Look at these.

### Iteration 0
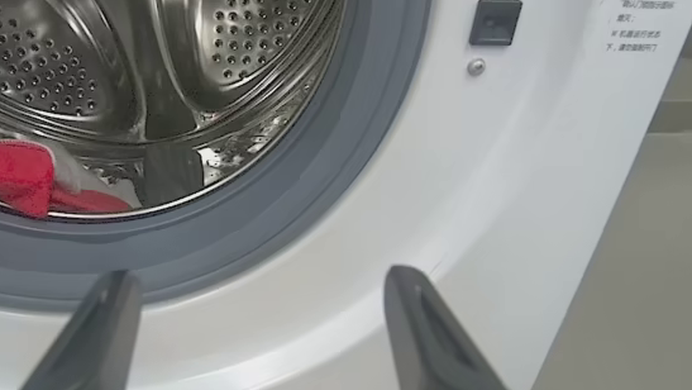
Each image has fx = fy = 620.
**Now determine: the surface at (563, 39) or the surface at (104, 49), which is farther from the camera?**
The surface at (104, 49).


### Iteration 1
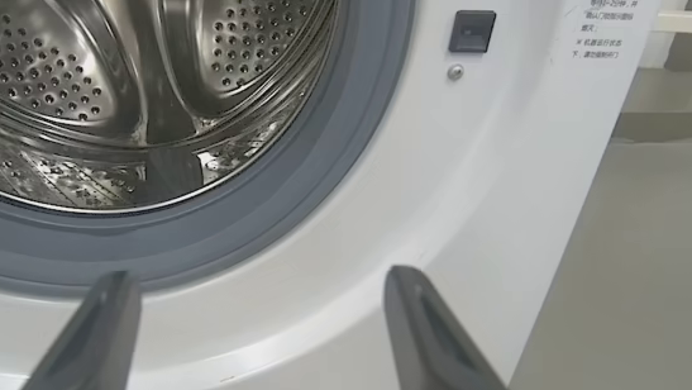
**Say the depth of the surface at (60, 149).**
~65.8 cm.


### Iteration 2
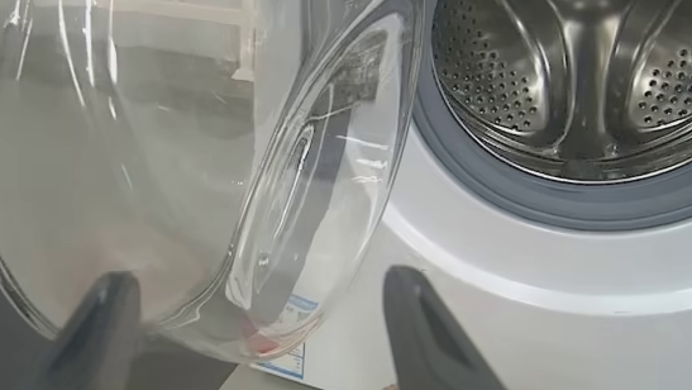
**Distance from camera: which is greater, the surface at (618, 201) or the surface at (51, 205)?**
The surface at (618, 201).

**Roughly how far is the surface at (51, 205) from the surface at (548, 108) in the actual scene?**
~79.6 cm.


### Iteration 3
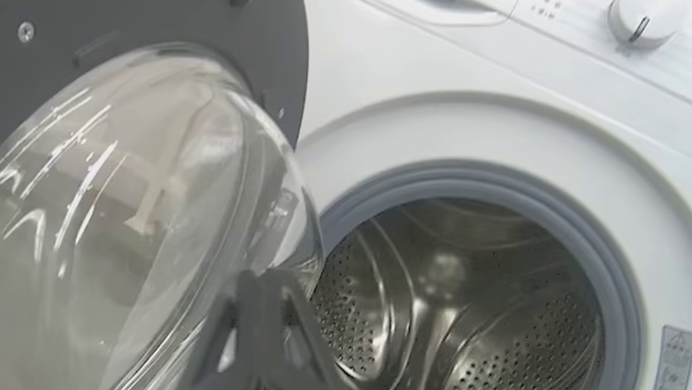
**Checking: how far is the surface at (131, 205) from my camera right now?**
~26.3 cm.

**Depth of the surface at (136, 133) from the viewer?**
~27.1 cm.


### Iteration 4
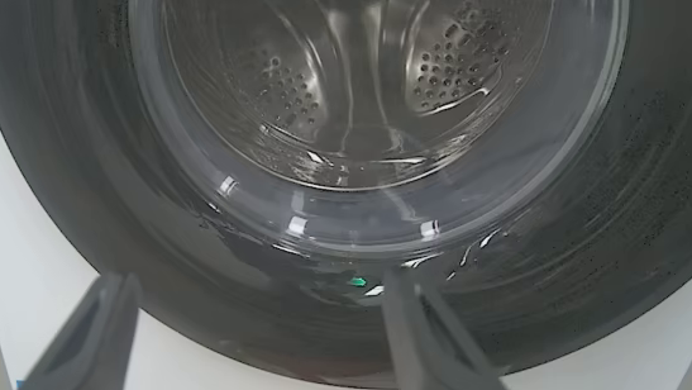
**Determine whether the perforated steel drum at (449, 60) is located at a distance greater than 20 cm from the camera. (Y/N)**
Y.

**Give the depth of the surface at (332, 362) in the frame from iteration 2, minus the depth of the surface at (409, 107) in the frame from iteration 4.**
24.7 cm.

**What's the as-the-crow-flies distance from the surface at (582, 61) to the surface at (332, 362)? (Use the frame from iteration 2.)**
~51.8 cm.

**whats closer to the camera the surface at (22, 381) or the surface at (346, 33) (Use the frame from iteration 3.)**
The surface at (22, 381).

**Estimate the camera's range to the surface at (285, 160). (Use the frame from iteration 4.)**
~48.8 cm.

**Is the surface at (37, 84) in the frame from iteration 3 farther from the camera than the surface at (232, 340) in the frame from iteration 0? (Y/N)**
N.

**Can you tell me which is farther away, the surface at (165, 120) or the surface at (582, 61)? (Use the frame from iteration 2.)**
The surface at (582, 61).

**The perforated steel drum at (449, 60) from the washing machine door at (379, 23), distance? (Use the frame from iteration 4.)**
~5.6 cm.

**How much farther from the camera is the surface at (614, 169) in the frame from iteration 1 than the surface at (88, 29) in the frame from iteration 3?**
104.7 cm.

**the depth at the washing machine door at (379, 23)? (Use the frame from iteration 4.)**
~44.6 cm.

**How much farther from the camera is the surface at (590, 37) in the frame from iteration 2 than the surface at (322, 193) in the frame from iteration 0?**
52.0 cm.

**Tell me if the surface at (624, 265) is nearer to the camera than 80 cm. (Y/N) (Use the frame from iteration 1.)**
N.

